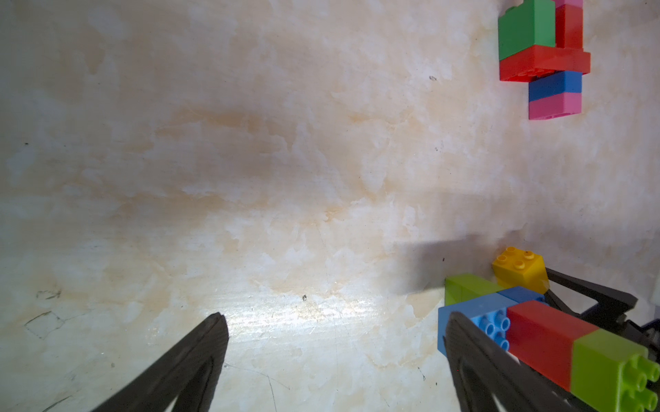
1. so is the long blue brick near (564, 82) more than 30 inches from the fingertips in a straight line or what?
No
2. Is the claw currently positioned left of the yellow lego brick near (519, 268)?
Yes
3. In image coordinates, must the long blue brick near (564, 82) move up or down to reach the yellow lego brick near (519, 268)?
Down
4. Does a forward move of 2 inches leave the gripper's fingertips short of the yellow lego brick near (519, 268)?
Yes
